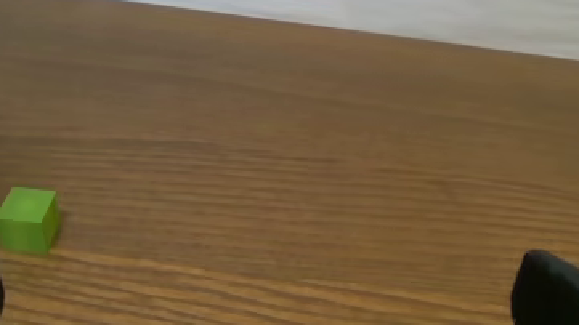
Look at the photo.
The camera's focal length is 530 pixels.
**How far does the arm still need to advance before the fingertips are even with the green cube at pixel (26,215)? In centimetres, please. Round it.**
16

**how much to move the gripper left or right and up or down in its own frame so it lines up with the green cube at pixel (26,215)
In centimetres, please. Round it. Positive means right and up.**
(-13, -12)

